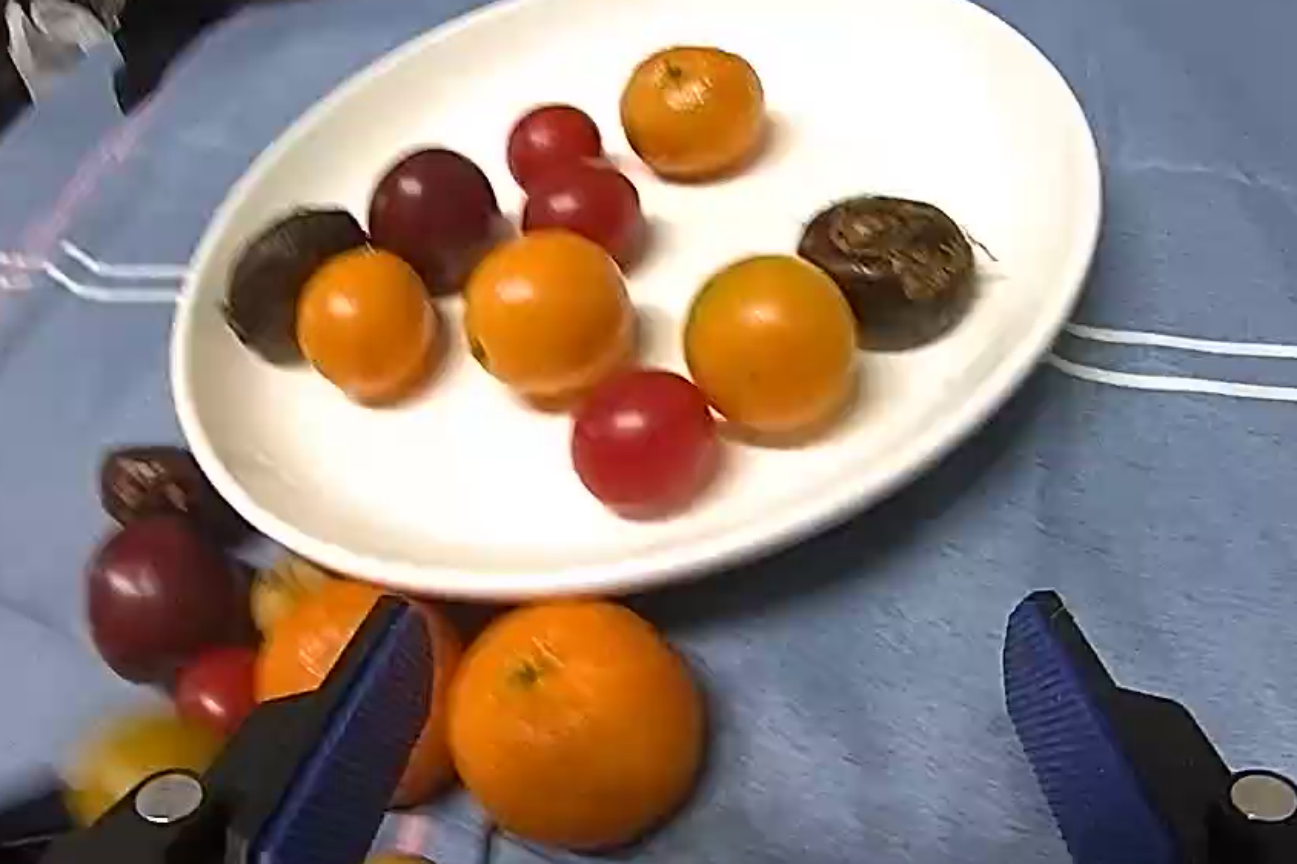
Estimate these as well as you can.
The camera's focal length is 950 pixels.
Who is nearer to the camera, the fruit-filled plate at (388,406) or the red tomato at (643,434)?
red tomato
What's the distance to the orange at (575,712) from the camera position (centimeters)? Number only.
14.3
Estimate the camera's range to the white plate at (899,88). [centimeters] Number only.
28.4
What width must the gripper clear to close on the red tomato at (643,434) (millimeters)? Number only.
30
